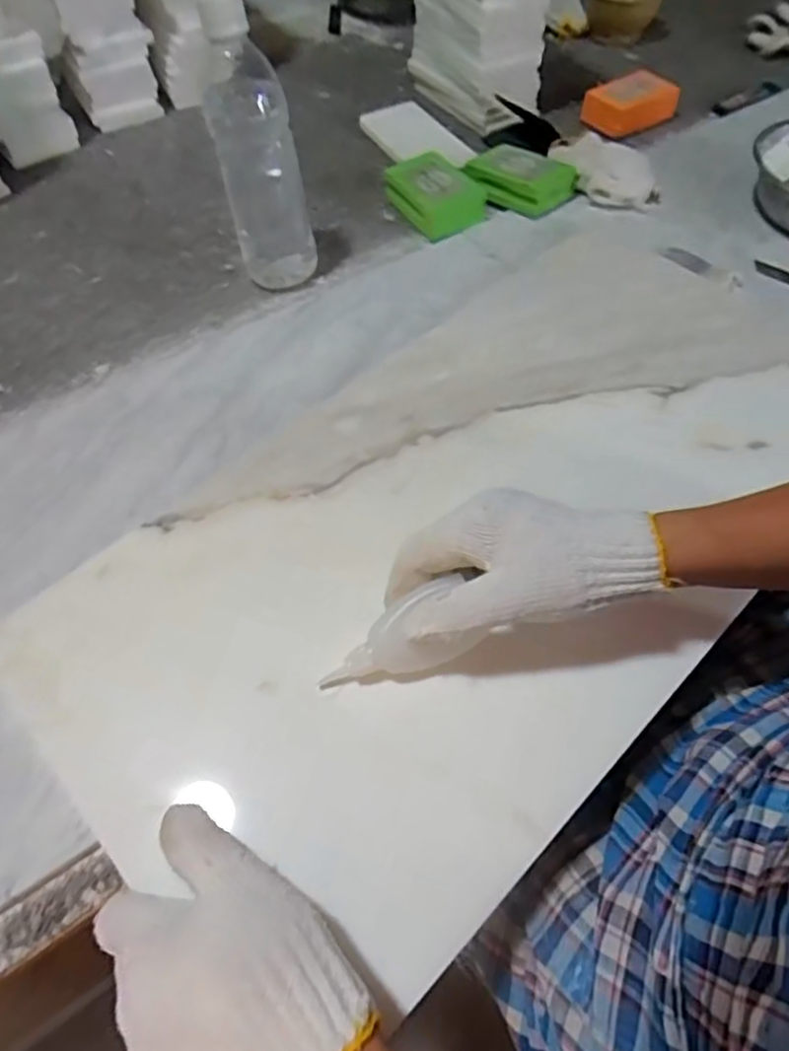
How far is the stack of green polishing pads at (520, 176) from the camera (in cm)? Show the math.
Edges: (465, 164), (571, 199)
Physical span ~ 11.1 cm
Apparent span = sqrt((571 - 465)**2 + (199 - 164)**2) = 112 px
Focal length ~ 640 px
Depth = focal length * physical span / apparent span = 640 * 11.1 / 112 = 63.4 cm
